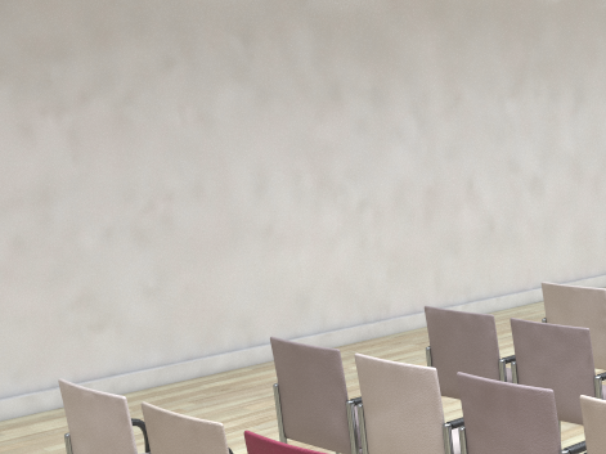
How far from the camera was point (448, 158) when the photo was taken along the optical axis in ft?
35.9

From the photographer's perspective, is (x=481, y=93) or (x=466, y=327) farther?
(x=481, y=93)

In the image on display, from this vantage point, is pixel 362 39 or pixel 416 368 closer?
pixel 416 368

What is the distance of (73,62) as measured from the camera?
25.3 feet

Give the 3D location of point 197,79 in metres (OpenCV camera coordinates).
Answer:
(-0.80, -1.12, 8.56)

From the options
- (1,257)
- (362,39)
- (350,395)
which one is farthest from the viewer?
(362,39)

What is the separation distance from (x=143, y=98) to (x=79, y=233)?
1.11 m

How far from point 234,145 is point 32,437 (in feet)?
9.53

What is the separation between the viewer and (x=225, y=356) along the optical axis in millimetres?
8877

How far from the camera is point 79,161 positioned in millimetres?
7808

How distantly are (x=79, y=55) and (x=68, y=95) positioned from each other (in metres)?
0.29

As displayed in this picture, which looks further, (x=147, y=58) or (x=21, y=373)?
(x=147, y=58)

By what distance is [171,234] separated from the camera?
334 inches

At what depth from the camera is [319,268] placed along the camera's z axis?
9.70 meters

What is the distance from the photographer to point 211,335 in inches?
348

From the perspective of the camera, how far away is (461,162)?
1111 cm

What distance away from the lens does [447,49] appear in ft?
35.6

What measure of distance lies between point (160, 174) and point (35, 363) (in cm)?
166

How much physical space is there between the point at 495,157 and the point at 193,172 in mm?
4023

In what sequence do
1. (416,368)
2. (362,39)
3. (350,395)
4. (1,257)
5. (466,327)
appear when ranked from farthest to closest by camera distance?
(362,39) > (350,395) > (1,257) > (466,327) > (416,368)

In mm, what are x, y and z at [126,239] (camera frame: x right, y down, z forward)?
(-1266, 94, 8160)

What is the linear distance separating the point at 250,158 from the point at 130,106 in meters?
1.28

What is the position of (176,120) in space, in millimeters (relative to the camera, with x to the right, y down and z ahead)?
(-940, -795, 8442)
